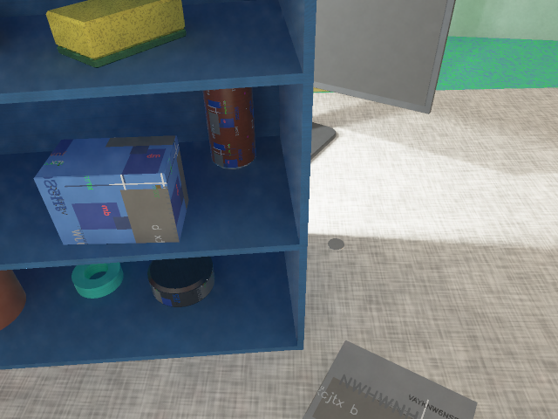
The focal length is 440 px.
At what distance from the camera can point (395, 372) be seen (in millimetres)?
466

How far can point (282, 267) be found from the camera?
603mm

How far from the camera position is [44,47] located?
0.36 m

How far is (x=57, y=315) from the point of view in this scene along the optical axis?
1.775 ft

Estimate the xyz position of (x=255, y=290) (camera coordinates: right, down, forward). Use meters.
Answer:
(-0.031, 0.106, 0.572)

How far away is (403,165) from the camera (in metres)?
0.81

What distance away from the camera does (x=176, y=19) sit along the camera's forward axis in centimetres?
35.6

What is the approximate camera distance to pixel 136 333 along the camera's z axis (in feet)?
1.71

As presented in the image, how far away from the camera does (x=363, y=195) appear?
737mm

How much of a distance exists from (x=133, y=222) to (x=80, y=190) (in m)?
0.05

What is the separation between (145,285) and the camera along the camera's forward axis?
580 mm

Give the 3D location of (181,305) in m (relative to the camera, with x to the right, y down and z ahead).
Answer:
(-0.123, 0.122, 0.544)

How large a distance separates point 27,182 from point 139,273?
0.619 ft

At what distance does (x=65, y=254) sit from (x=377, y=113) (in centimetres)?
74.4

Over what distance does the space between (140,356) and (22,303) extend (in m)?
0.19

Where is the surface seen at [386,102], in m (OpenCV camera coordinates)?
(0.171, -0.171, 0.707)

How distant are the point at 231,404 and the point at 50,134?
387 millimetres

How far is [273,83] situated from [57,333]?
0.42 metres
